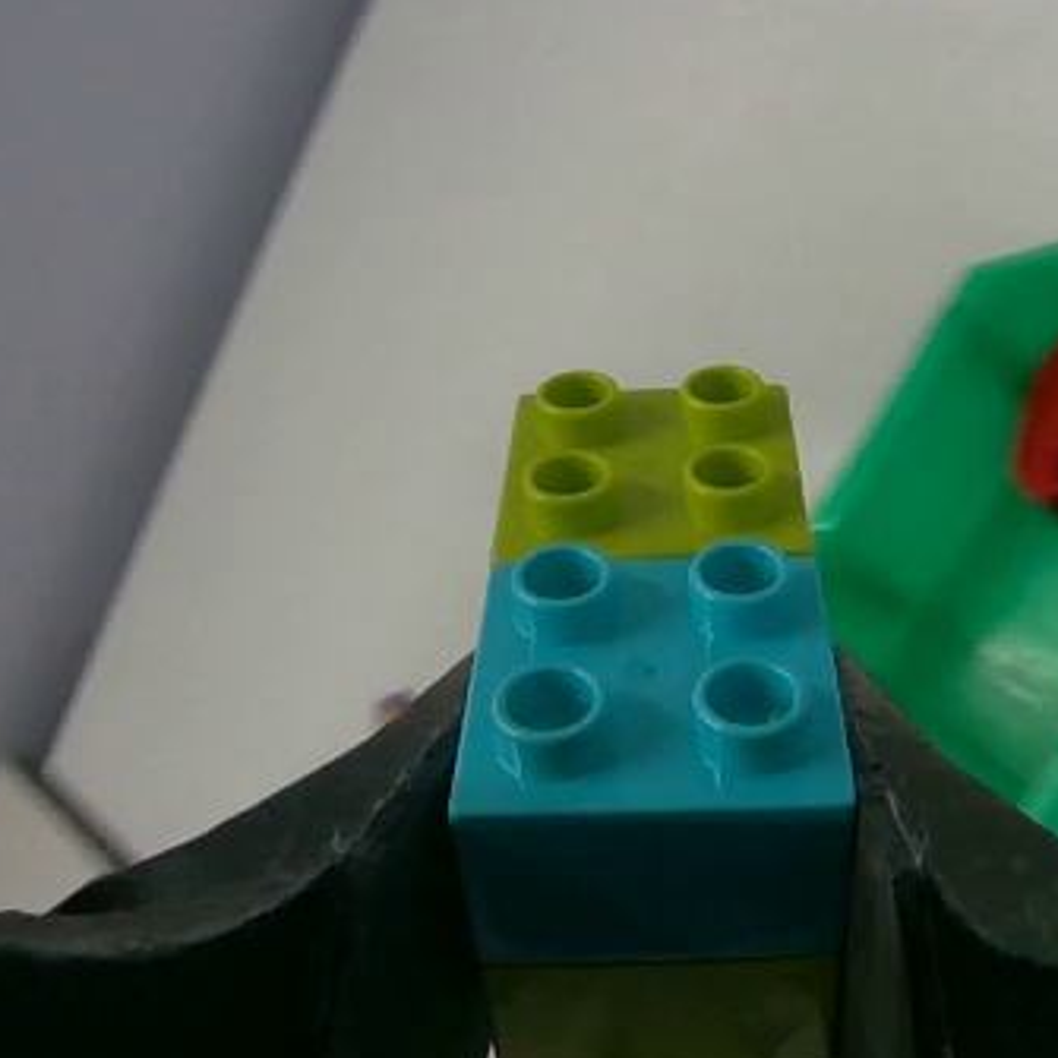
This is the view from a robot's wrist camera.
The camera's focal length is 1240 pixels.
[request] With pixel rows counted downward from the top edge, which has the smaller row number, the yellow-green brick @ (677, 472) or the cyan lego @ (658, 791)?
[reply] The yellow-green brick.
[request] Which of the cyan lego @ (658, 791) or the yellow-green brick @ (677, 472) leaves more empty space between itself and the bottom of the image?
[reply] The yellow-green brick.
